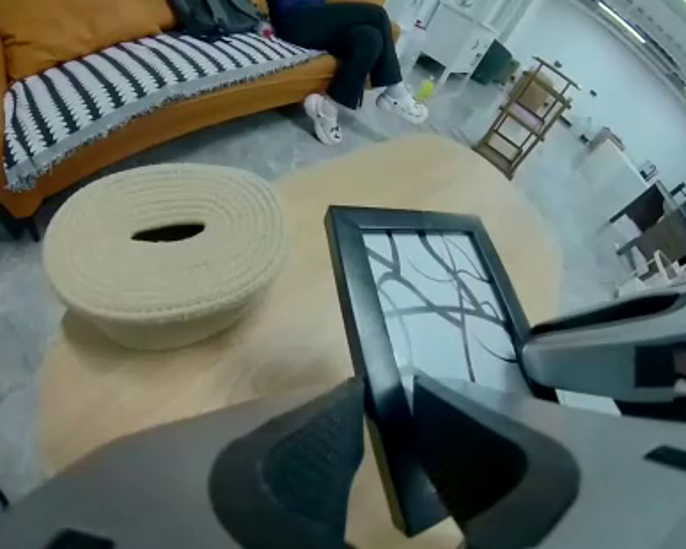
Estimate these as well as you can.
> What's the distance to the point at <259, 255> from the camera position? Answer in cm. Format: JSON
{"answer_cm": 22.3}
> Report the depth value at the orange sofa near <188, 114>. Answer in cm. Format: JSON
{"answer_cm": 68.7}
> how far away is the point at <165, 298> from the orange sofa near <188, 114>
Answer in cm. Format: JSON
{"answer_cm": 79.6}
> is the seated person near <330, 13> closer than 60 centimeters to the camera
Format: JSON
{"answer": false}
> Is the point at <268, 301> in front of the point at <442, 4>, as seen from the camera? Format: JSON
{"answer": true}
> How far is the point at <603, 222> from where the picture was taken? Answer in cm. Format: JSON
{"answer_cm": 201.1}
> What's the range from the camera to the point at <165, 298>? Answer in cm. Format: JSON
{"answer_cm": 17.5}
> The point at <222, 115> is how far from the camera? Answer in cm. Format: JSON
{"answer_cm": 79.5}
